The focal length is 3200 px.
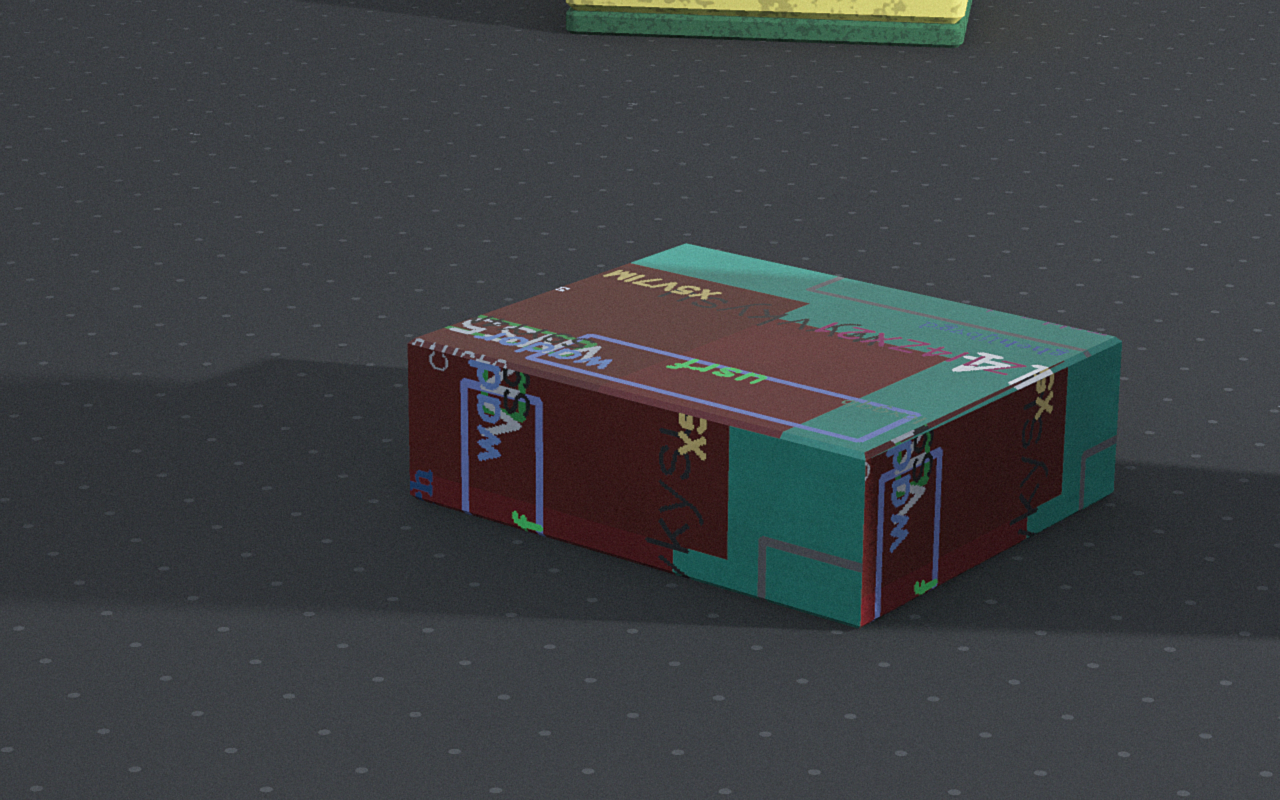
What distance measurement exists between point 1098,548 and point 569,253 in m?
0.178

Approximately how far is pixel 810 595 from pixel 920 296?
7.7 centimetres

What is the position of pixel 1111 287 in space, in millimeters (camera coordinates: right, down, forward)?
(89, -21, 608)

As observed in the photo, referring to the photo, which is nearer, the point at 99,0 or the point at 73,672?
the point at 73,672

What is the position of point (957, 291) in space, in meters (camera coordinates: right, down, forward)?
(0.060, -0.020, 0.604)

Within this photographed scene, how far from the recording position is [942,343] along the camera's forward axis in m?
0.486

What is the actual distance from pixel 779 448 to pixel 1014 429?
0.138 ft

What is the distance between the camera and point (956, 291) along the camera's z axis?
0.604m

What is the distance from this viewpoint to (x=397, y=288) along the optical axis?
1.981 feet

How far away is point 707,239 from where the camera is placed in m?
0.637

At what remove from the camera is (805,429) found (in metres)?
0.448

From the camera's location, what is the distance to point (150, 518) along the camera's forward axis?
487 mm

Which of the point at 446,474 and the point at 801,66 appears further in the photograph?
the point at 801,66

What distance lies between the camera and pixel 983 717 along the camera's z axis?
41.9cm

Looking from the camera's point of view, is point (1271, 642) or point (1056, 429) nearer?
point (1271, 642)

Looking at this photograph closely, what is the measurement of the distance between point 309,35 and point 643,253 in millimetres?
217

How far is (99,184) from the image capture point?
675 mm

